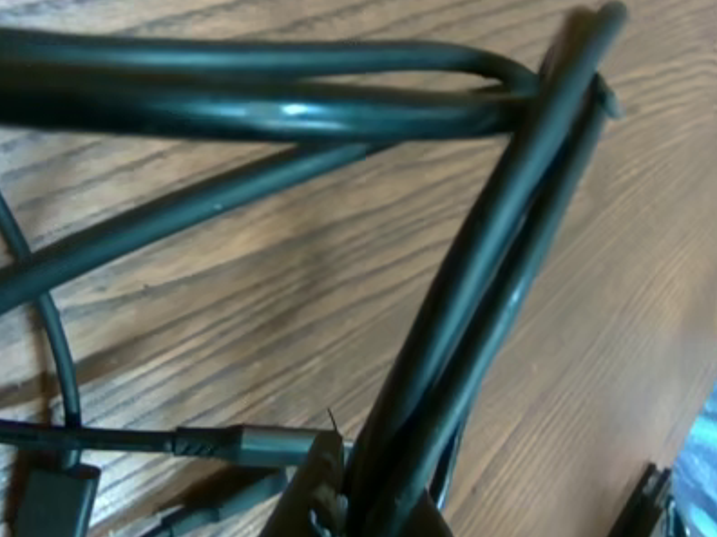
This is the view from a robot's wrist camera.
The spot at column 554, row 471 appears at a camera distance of 0.38 meters.
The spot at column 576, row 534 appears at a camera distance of 0.43 meters.
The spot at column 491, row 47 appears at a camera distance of 0.25 meters.
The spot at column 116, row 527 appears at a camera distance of 0.16 meters.
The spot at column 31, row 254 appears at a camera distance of 0.13 meters.
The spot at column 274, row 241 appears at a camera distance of 0.18 meters.
